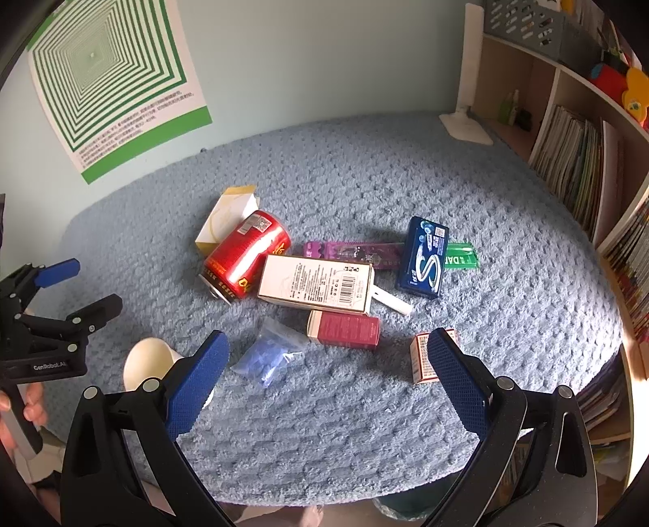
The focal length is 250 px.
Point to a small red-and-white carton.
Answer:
(422, 359)

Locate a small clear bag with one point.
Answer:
[270,357]

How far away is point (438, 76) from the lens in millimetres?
463

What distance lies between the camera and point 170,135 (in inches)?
19.06

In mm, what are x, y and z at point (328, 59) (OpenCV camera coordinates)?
(1, -457, 419)

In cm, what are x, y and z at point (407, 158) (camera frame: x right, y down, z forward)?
(15.0, -20.0, 42.6)

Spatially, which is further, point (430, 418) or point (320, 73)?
point (320, 73)

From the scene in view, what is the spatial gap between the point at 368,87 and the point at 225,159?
0.38 metres

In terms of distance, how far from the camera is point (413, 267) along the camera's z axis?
0.878 feet

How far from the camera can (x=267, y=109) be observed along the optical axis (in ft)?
1.65

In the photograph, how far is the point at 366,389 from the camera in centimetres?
22.7

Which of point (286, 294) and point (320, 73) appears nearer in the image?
point (286, 294)

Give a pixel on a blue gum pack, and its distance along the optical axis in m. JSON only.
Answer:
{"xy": [424, 258], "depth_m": 0.270}

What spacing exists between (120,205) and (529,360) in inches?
34.74

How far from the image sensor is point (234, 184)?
1.428 ft

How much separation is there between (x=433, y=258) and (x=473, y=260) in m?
0.08

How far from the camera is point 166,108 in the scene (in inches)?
16.60

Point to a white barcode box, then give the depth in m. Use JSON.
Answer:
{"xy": [316, 284], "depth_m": 0.241}

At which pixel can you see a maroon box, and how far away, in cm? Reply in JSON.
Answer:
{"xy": [345, 329], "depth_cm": 23.4}

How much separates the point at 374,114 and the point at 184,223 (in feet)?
1.66

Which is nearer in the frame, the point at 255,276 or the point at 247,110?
the point at 255,276

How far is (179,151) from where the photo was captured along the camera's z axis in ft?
1.74
